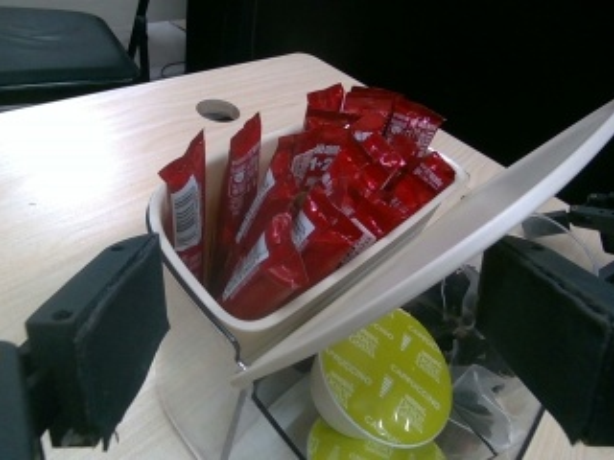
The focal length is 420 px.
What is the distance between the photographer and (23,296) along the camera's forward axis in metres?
0.249

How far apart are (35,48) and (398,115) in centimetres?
100.5

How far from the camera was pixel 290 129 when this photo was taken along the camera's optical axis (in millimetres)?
203

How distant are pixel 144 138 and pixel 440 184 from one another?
29.6cm

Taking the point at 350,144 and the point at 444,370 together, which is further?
the point at 350,144

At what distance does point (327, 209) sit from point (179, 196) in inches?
2.03

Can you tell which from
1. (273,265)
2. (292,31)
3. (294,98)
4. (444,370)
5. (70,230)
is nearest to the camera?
(273,265)

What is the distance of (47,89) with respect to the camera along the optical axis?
33.94 inches

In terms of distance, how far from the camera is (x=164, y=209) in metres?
0.148

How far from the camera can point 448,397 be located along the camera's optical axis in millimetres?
155

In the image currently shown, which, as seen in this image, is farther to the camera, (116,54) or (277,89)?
(116,54)

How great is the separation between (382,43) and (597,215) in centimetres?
86.2

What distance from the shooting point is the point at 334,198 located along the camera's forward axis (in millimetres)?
160

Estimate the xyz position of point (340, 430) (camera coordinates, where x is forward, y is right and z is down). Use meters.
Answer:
(0.152, 0.012, 0.073)

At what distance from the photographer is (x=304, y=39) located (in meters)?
1.311

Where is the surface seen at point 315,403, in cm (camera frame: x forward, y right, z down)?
(15.6, 0.3, 6.5)

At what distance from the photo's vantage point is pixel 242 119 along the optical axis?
464 mm
